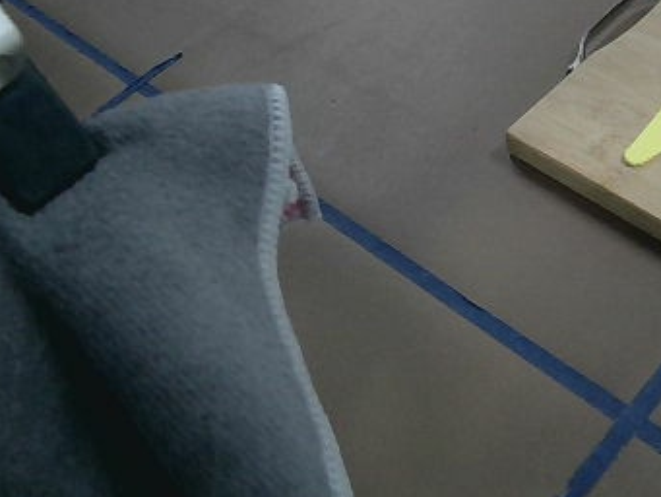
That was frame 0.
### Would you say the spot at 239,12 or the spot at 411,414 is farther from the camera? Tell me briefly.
It would be the spot at 239,12.

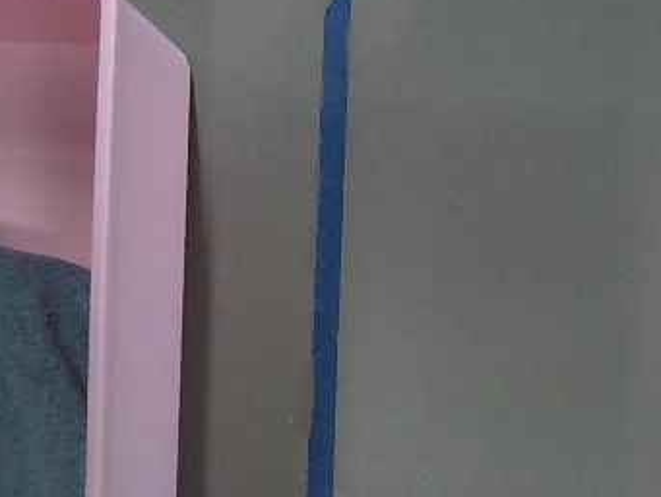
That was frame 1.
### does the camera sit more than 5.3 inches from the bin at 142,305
Yes

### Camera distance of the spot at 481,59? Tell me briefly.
Estimated at 13.0 inches.

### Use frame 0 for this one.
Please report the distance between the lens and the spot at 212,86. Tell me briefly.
Looks like 23.9 inches.

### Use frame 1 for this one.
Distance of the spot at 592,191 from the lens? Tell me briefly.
Looks like 12.9 inches.

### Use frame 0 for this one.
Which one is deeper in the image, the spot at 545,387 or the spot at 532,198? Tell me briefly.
The spot at 532,198 is farther.

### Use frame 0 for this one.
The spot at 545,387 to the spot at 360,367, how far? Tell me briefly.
Just about 3.5 inches.

